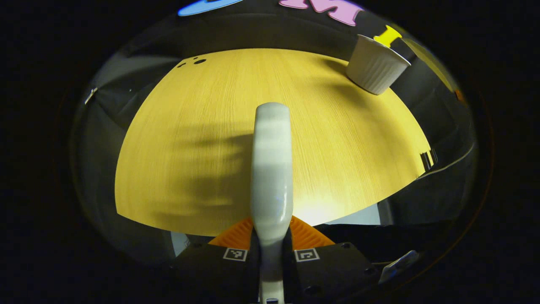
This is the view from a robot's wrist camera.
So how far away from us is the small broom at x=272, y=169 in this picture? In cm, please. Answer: 11.1
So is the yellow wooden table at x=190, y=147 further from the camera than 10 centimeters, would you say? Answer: Yes
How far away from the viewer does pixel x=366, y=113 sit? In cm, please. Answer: 29.5
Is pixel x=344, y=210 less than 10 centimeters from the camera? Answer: No
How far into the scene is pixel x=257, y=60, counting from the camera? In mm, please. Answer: 385
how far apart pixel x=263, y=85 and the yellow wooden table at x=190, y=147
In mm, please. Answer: 243
